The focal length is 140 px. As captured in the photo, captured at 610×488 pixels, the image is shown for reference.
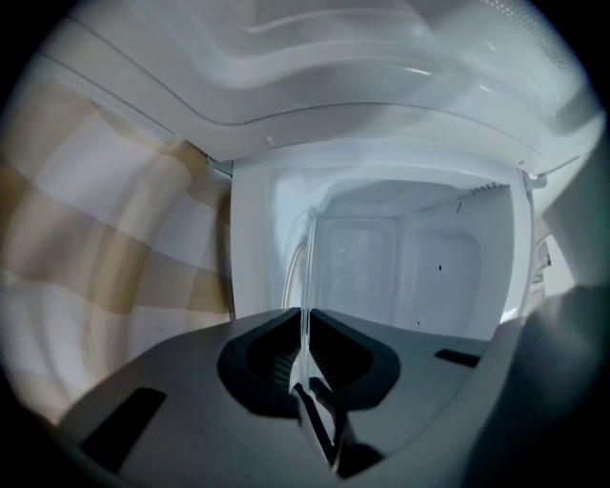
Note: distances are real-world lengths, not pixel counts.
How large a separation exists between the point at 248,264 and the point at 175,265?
0.042 metres

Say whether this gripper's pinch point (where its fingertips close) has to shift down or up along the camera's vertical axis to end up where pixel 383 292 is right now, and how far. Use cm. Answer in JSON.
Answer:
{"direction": "down", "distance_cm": 6.5}

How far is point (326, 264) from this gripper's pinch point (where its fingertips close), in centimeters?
22.7

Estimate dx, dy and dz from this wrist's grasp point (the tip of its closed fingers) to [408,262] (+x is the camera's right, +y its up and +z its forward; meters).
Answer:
(0.195, 0.012, 0.136)

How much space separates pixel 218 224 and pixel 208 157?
4.5cm

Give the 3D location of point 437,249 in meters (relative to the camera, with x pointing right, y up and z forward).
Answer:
(0.189, -0.011, 0.161)

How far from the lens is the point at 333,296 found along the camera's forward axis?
33.4 cm

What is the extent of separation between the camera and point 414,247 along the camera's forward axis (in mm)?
226

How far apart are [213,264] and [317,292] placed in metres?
0.277

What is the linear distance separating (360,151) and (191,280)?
11.9 cm

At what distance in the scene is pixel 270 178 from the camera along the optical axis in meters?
0.081

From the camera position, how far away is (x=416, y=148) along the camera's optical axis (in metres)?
0.053

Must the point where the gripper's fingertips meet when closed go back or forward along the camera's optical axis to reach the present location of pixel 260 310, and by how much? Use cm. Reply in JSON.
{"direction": "back", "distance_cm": 2.3}

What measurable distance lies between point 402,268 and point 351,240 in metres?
0.127

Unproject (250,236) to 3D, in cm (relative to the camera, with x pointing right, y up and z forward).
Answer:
(-3.4, 0.3, 8.5)

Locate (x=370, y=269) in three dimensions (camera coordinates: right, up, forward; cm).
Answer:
(15.1, -6.4, 31.4)

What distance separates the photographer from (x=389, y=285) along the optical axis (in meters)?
0.298

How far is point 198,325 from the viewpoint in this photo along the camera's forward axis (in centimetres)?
7.4

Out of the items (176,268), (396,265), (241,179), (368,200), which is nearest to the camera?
(176,268)

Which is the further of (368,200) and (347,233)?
(347,233)

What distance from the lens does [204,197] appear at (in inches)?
3.03

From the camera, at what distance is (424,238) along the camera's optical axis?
19.0 centimetres

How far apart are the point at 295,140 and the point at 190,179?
0.060 m

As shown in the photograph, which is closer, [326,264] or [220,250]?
[220,250]

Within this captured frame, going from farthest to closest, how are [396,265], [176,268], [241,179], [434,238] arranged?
[396,265] → [434,238] → [241,179] → [176,268]

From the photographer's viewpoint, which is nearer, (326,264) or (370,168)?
(370,168)

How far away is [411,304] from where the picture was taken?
0.227m
